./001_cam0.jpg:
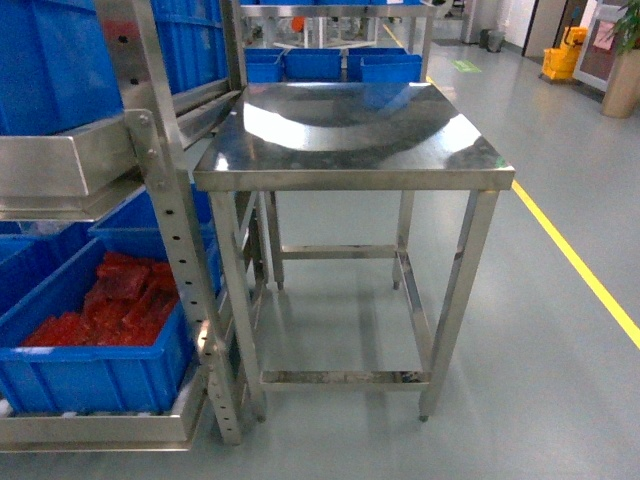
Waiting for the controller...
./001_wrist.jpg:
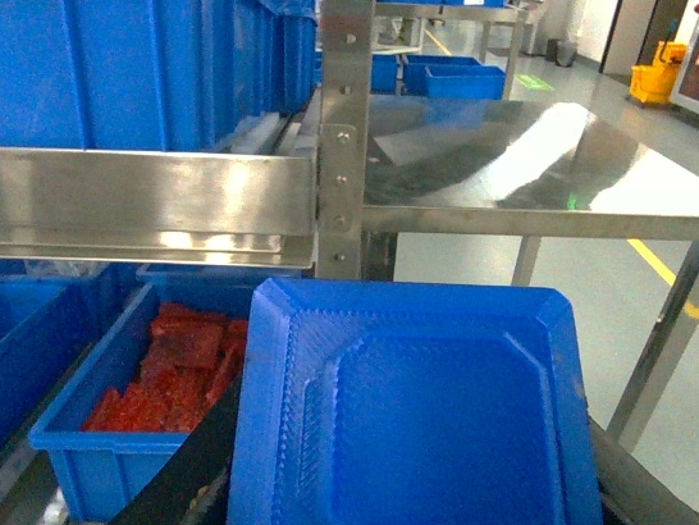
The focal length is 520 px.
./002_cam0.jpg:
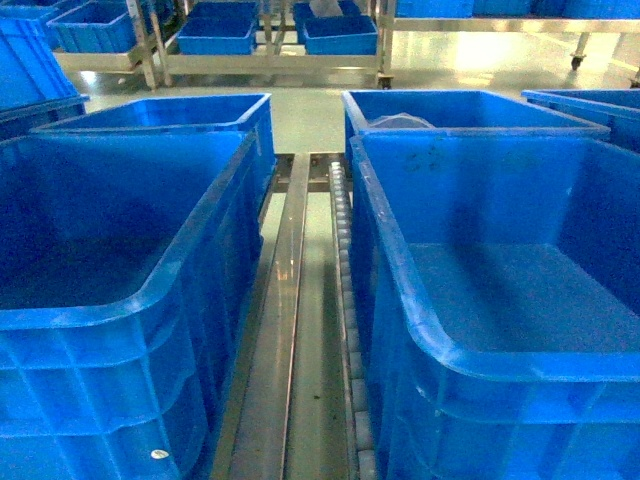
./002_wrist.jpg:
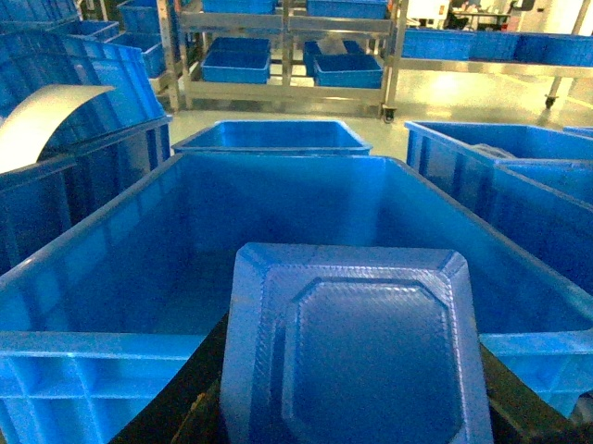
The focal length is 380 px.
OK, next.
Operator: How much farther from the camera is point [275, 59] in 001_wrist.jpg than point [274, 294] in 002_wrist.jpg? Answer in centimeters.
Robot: 75.9
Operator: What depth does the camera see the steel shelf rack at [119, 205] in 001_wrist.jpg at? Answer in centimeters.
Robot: 43.2
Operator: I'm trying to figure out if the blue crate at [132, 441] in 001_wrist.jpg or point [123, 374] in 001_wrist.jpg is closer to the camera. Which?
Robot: blue crate at [132, 441] in 001_wrist.jpg
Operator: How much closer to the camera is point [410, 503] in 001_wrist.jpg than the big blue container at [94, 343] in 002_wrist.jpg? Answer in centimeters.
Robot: 9.2
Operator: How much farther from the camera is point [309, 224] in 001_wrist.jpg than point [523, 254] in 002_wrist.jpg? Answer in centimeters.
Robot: 20.3
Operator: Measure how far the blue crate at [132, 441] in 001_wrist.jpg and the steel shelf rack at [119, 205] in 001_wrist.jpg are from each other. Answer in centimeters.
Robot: 37.4
